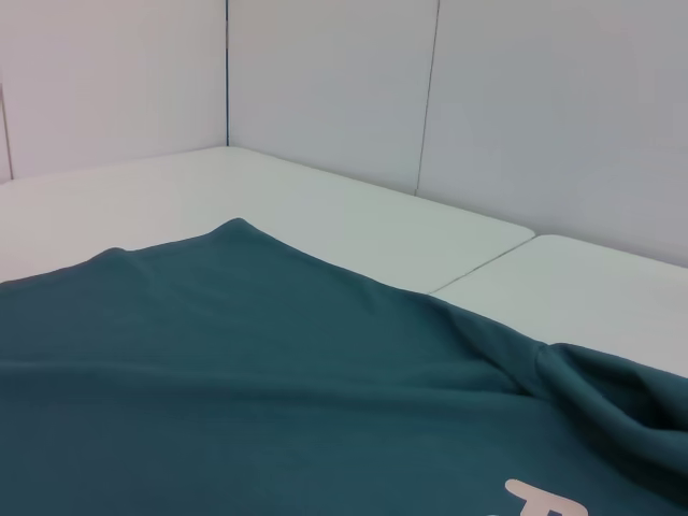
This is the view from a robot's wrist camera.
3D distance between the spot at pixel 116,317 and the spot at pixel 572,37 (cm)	60
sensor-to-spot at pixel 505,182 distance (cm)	87
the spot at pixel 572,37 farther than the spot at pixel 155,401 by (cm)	34
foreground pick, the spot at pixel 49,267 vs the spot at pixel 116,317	spot at pixel 116,317
